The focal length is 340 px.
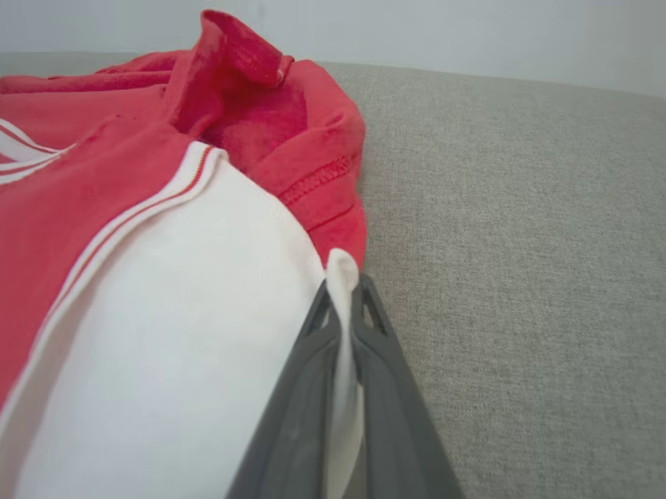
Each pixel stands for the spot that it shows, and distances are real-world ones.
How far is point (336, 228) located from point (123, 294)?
7.9cm

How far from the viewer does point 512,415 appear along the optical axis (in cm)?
10.7

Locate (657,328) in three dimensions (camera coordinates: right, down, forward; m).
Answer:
(0.134, 0.032, 0.125)

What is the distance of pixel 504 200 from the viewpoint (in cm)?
17.7

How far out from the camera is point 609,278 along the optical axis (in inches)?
5.59

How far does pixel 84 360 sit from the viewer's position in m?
0.11

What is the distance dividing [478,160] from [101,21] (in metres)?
0.54

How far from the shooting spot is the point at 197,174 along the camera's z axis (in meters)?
0.15

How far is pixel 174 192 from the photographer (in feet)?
0.47

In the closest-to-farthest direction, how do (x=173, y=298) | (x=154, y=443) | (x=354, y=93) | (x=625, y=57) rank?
(x=154, y=443) → (x=173, y=298) → (x=354, y=93) → (x=625, y=57)

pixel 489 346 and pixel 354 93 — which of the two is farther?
pixel 354 93

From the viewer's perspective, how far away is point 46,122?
8.06 inches

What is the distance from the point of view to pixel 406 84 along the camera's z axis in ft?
0.91

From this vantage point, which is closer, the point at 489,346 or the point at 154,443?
the point at 154,443

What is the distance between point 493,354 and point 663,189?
0.562 ft

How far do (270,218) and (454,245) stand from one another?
0.08 m

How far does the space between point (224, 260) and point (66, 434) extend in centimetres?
7.0

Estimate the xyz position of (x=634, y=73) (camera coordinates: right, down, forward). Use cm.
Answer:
(37.4, -22.1, 39.8)

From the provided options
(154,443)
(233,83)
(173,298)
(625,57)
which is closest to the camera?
(154,443)

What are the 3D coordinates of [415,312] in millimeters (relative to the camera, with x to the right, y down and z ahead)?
(33, 25, 134)

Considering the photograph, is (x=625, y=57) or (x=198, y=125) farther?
(x=625, y=57)

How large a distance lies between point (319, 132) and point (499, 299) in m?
0.10

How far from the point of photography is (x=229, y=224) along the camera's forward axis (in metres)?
0.13
